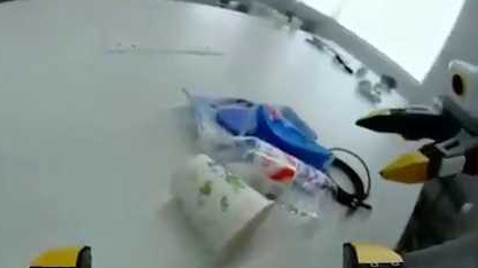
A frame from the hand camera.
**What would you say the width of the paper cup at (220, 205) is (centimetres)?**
5.8

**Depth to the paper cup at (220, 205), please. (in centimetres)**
19.2

